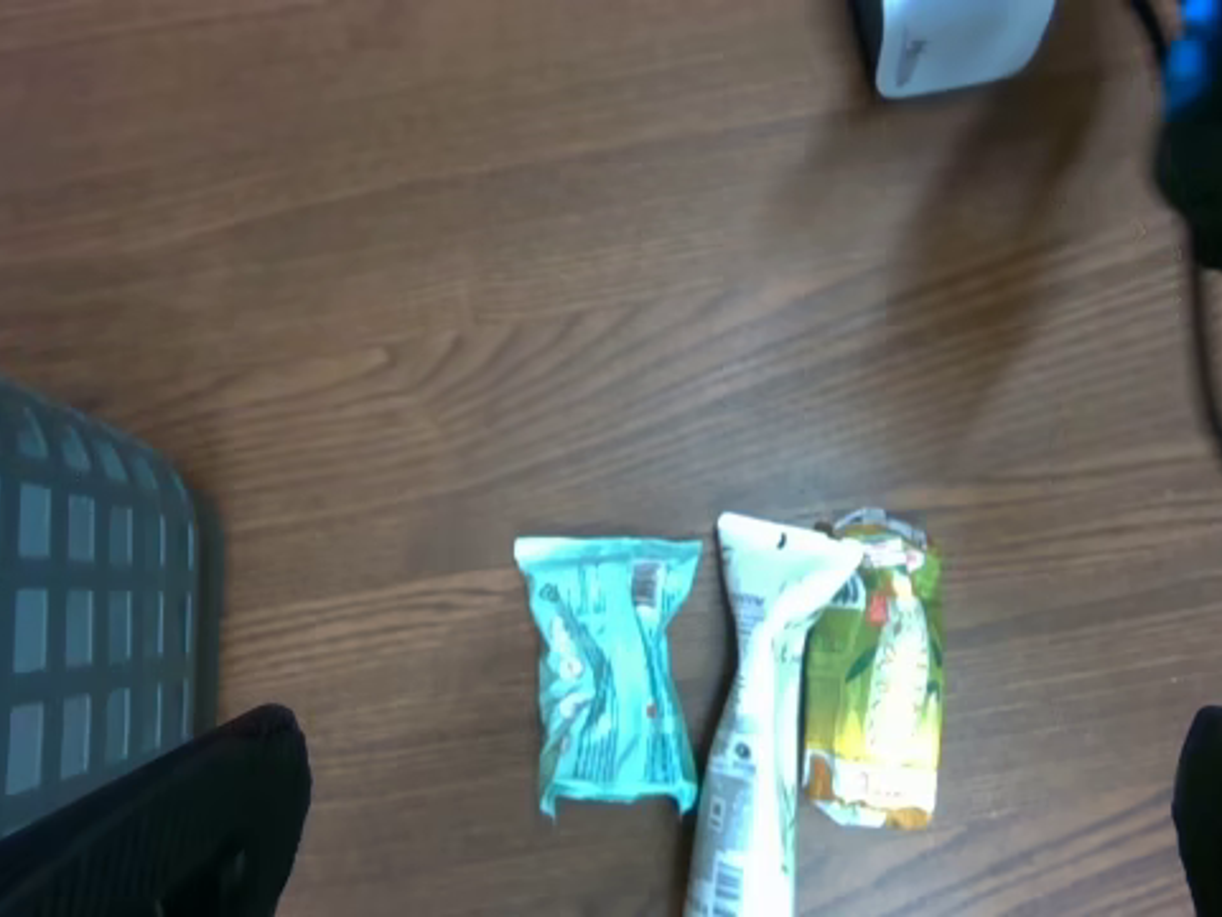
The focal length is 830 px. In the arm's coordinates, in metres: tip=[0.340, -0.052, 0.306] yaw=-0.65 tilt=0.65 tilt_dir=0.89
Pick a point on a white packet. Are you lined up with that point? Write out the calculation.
White packet: at (787, 564)
Where the gripper would land if it went straight down: (703, 652)
Offset right in the image ≈ 0.036 m
Offset up in the image ≈ 0.041 m
Image right, in the arm's axes = (cos(yaw), sin(yaw)) = (cos(-0.65), sin(-0.65)) = (0.796, -0.605)
Image up, in the arm's axes = (-sin(yaw), cos(yaw)) = (0.605, 0.796)
Move = offset right * image right + offset up * image up = 0.036 * (0.796, -0.605) + 0.041 * (0.605, 0.796) = (0.053, 0.011) m
Goal = tip + move = (0.340, -0.052) + (0.053, 0.011) = (0.393, -0.041) m
Length of the move = sqrt(0.053^2 + 0.011^2) = 0.054 m
Lined up (within 0.02 m)? 0.054 >= 0.02, so no
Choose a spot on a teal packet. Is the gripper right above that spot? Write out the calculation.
Teal packet: at (607, 584)
Where the gripper would land if it went straight down: (703, 652)
Offset right in the image ≈ -0.044 m
Offset up in the image ≈ 0.032 m
Image right, in the arm's axes = (cos(yaw), sin(yaw)) = (cos(-0.65), sin(-0.65)) = (0.796, -0.605)
Image up, in the arm's axes = (-sin(yaw), cos(yaw)) = (0.605, 0.796)
Move = offset right * image right + offset up * image up = -0.044 * (0.796, -0.605) + 0.032 * (0.605, 0.796) = (-0.016, 0.052) m
Goal = tip + move = (0.340, -0.052) + (-0.016, 0.052) = (0.324, 0.000) m
Length of the move = sqrt((-0.016)^2 + 0.052^2) = 0.054 m
Lined up (within 0.02 m)? 0.054 >= 0.02, so no
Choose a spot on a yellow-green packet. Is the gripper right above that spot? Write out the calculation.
Yellow-green packet: at (871, 737)
Where the gripper would land if it went straight down: (703, 652)
Offset right in the image ≈ 0.074 m
Offset up in the image ≈ -0.033 m
Image right, in the arm's axes = (cos(yaw), sin(yaw)) = (cos(-0.65), sin(-0.65)) = (0.796, -0.605)
Image up, in the arm's axes = (-sin(yaw), cos(yaw)) = (0.605, 0.796)
Move = offset right * image right + offset up * image up = 0.074 * (0.796, -0.605) + (-0.033) * (0.605, 0.796) = (0.039, -0.071) m
Goal = tip + move = (0.340, -0.052) + (0.039, -0.071) = (0.379, -0.123) m
Length of the move = sqrt(0.039^2 + (-0.071)^2) = 0.081 m
Lined up (within 0.02 m)? 0.081 >= 0.02, so no
